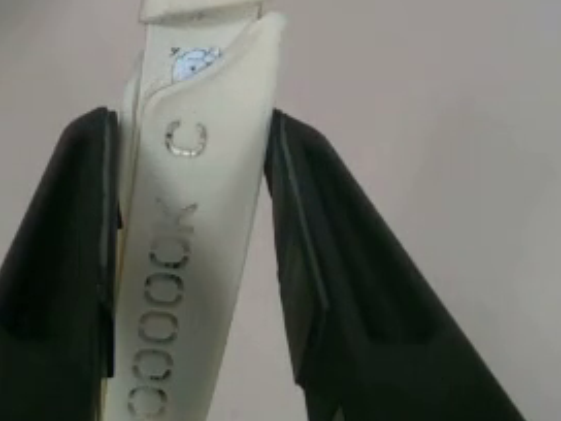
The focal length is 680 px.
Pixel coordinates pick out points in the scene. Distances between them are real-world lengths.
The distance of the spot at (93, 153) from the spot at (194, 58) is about 2.6 cm.
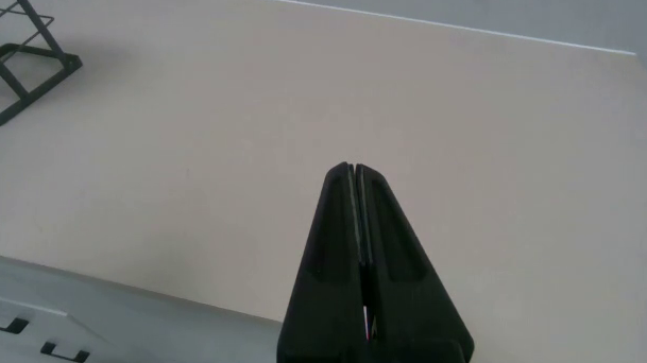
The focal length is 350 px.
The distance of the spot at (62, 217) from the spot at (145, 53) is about 30.8 cm.
